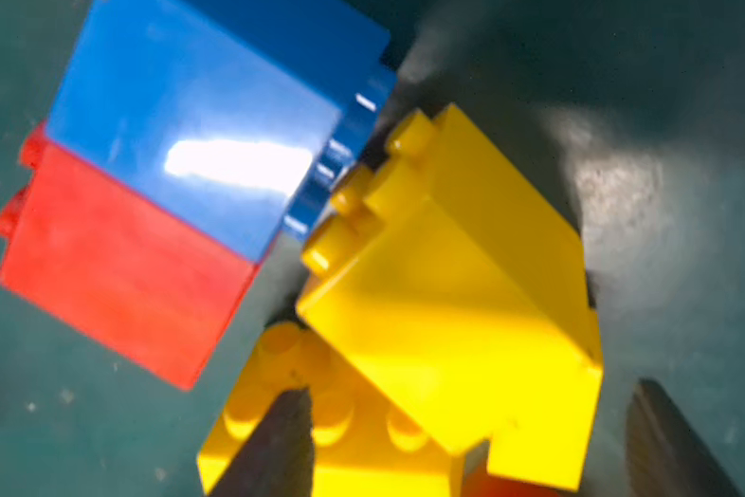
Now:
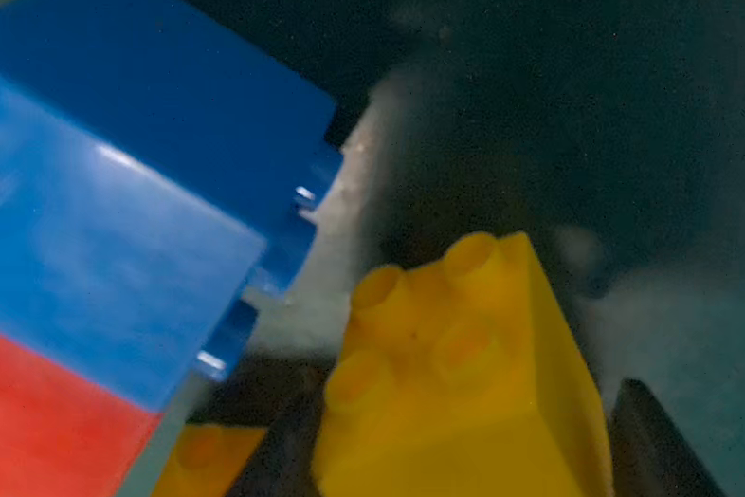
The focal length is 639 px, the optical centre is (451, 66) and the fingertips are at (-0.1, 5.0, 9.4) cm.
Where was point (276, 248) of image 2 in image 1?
[344, 124]
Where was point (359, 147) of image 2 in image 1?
[409, 70]
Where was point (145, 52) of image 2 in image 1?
out of view
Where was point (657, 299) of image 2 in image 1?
[664, 208]
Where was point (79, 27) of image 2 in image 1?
out of view
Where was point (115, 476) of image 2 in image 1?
[218, 324]
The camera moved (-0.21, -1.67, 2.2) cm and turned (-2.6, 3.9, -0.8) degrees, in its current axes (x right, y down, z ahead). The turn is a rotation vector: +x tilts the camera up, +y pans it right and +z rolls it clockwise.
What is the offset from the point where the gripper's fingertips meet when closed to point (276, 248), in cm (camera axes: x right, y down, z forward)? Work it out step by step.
In image 1: (344, 124)
Lens distortion: small
With the camera's turn undone = (344, 124) rotated by (2.6, -3.9, 0.8) degrees = (298, 94)
Shift in y = 94 - 248 = -154 px
Pixels from centre = 94 - 66 = 28 px
Depth = (focal length × move down - pixels from centre × move ahead) / shift = (639 × (-1.67) - 28 × 2.2) / (-154) = (-1067.13 - 61.6) / (-154) = -1128.73 / (-154) = 7.3 cm
Right of the camera = (x - centre x) × depth / focal length = (276 - 451) × 7.3 / 639 = -2.0 cm
Down from the camera = (y - centre y) × depth / focal length = (248 - 66) × 7.3 / 639 = 2.1 cm
From the fingertips = (right, down, depth) - fingertips = (-2.0, 2.1, 7.3) - (-0.1, 5.0, 9.4) = (-1.9, -2.9, -2.1) cm
Between the fingers? no
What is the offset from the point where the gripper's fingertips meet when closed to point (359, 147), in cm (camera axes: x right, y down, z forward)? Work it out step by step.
In image 1: (409, 70)
Lens distortion: small
With the camera's turn undone = (409, 70) rotated by (2.6, -3.9, 0.8) degrees = (365, 40)
Shift in y = 40 - 147 = -107 px
Pixels from centre = 40 - 66 = -26 px
Depth = (focal length × move down - pixels from centre × move ahead) / shift = (639 × (-1.67) - (-26) × 2.2) / (-107) = (-1067.13 - (-57.2)) / (-107) = -1009.93 / (-107) = 9.4 cm
Right of the camera = (x - centre x) × depth / focal length = (359 - 451) × 9.4 / 639 = -1.4 cm
Down from the camera = (y - centre y) × depth / focal length = (147 - 66) × 9.4 / 639 = 1.2 cm
From the fingertips = (right, down, depth) - fingertips = (-1.4, 1.2, 9.4) - (-0.1, 5.0, 9.4) = (-1.3, -3.8, 0.0) cm
Between the fingers? no
